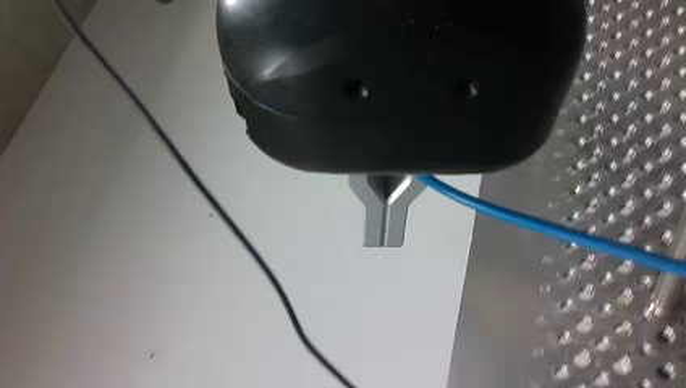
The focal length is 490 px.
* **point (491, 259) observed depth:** 326 millimetres.
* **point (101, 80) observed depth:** 1919 millimetres.
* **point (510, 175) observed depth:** 351 millimetres.
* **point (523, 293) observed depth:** 308 millimetres.
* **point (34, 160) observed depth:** 1839 millimetres.
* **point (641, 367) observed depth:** 266 millimetres.
